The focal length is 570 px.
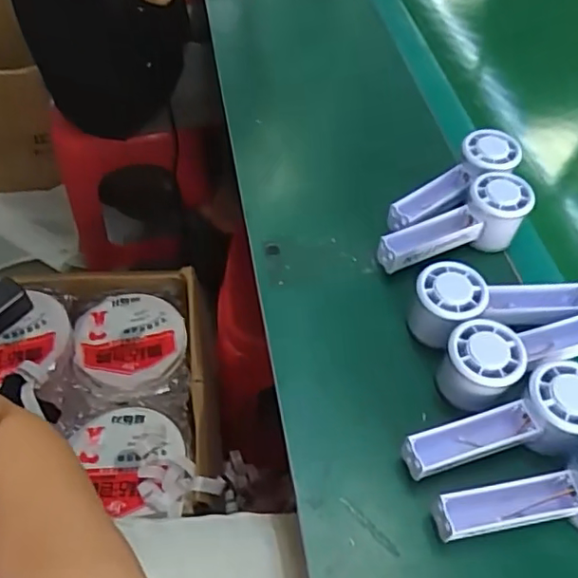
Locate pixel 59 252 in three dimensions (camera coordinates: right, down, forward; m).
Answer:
(-0.612, -0.098, 1.486)

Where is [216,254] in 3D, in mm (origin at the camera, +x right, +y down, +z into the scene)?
(-178, -85, 1382)

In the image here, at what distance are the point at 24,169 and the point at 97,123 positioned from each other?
563mm

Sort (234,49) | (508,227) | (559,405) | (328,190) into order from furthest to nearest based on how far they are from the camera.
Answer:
1. (328,190)
2. (234,49)
3. (508,227)
4. (559,405)

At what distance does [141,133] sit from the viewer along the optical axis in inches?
44.56

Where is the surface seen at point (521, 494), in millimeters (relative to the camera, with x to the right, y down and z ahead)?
(166, 147, 418)

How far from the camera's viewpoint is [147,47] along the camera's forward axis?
3.113 feet

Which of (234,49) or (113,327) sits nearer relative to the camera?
(234,49)

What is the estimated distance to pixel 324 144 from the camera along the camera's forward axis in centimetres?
86.6

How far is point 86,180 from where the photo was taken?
1.276m

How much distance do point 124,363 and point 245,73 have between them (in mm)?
501

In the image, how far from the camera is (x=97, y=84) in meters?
1.036

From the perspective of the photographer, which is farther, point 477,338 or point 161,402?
point 161,402

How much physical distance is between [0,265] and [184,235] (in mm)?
550

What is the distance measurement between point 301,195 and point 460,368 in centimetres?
53.5

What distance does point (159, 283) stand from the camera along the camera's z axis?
3.387 ft

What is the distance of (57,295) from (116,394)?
22.4 centimetres

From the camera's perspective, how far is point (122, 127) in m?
1.120

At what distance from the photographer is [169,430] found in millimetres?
918

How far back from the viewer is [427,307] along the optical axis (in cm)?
47.5

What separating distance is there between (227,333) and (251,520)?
0.383 meters

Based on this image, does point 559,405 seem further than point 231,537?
No

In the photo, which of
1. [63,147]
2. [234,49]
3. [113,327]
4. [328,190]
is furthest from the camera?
[63,147]
